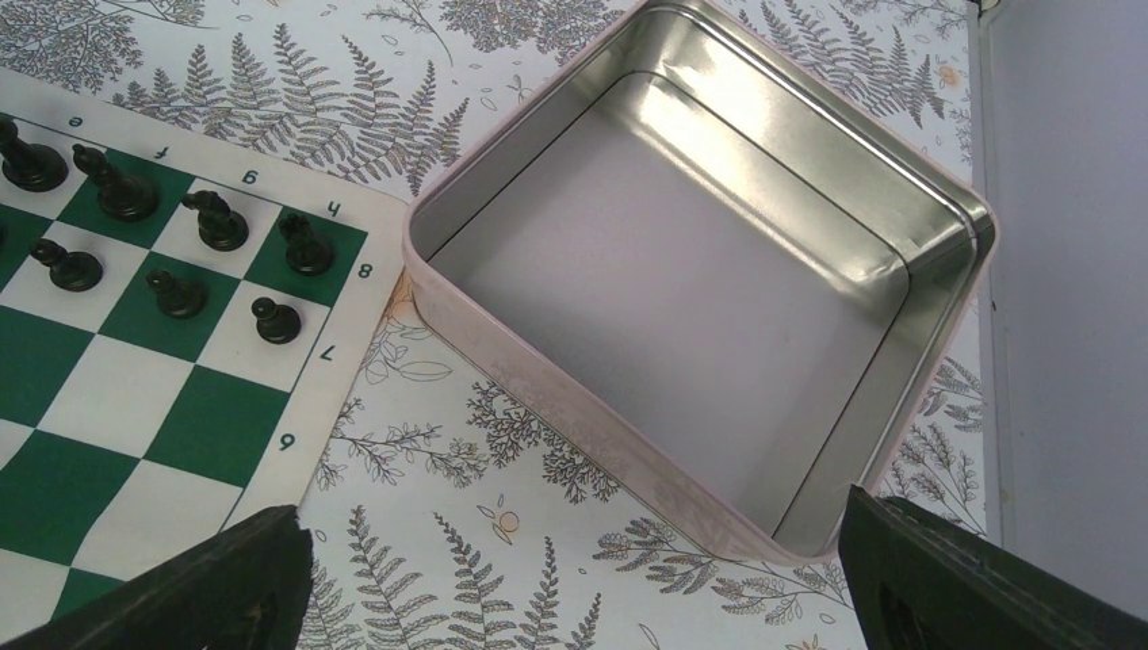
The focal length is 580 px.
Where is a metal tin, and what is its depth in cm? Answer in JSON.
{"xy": [695, 256], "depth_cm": 27.6}
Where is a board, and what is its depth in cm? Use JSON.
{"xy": [169, 416], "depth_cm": 21.0}
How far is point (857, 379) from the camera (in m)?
0.269
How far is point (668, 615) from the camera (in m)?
0.219
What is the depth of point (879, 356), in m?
0.269
